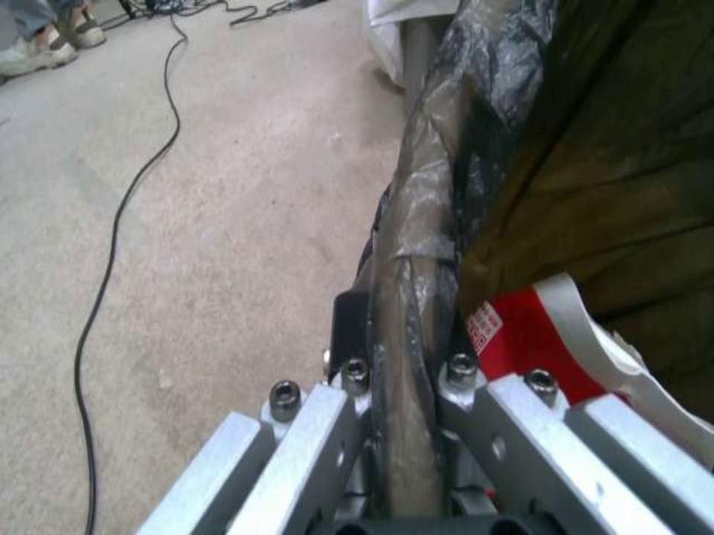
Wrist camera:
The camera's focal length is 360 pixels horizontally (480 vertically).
the spot at (402, 77) depth (from camera): 819 mm.
camera-to-spot at (65, 454) distance: 469 mm.
nearest pick (the spot at (160, 364), the spot at (74, 158)): The spot at (160, 364).
the spot at (30, 364) depth estimate: 559 mm.
